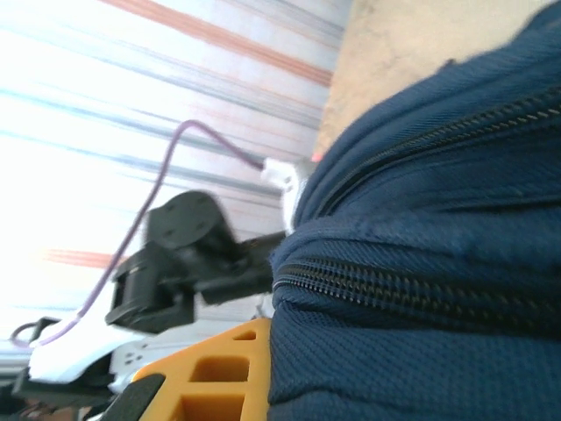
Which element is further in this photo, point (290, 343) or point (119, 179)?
point (119, 179)

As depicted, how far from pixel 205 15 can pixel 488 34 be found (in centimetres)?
51.5

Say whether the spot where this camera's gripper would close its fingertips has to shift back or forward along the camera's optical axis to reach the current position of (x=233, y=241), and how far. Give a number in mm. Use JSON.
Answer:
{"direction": "forward", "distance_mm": 202}

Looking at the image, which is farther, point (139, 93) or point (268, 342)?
point (139, 93)

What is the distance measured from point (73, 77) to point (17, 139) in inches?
6.00

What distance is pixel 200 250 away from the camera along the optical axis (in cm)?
26.9

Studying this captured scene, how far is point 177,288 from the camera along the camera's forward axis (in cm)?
31.5

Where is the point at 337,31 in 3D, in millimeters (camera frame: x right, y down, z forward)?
(135, -409, 792)

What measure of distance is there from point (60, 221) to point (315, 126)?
23.26 inches

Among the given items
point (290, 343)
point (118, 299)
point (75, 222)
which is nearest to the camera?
point (290, 343)

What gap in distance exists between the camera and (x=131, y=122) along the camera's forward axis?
0.69 metres

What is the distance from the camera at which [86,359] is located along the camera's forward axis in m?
0.40

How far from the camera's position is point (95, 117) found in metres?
0.66

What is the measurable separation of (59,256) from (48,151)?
215 mm

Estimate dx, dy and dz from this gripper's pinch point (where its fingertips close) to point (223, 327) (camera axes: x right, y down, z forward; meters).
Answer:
(-0.142, 0.270, 0.785)

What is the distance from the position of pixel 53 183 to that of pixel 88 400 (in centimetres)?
41.6

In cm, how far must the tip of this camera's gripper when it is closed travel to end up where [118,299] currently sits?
31.2

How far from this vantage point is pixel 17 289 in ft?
2.28

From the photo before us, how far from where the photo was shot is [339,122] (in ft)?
2.29

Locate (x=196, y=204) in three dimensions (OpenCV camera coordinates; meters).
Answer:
(-0.067, -0.003, 0.285)

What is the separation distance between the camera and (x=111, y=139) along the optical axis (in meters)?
0.68

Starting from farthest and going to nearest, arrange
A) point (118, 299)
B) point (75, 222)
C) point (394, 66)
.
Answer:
1. point (75, 222)
2. point (394, 66)
3. point (118, 299)

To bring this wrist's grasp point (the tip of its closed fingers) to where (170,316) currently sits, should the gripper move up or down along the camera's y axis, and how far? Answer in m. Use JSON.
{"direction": "down", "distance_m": 0.067}

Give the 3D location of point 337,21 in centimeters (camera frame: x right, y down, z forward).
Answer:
(13.4, -42.9, 78.7)

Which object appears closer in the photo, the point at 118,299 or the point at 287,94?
the point at 118,299

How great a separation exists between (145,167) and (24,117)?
22.3 centimetres

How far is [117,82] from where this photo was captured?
66.1 centimetres
